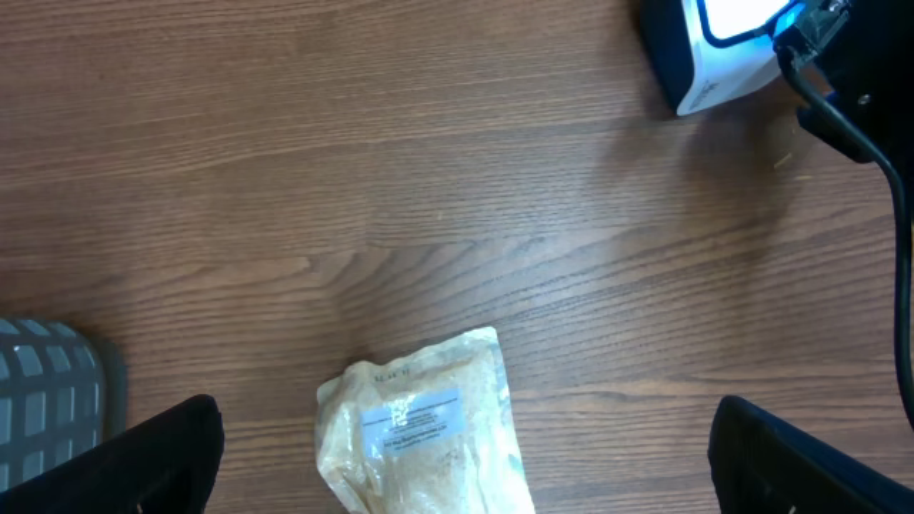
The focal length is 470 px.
* **the bag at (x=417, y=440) offset left or right of the jaws:** left by 1.1 inches
* **Image vertical correction to aim the gripper at the bag:** down
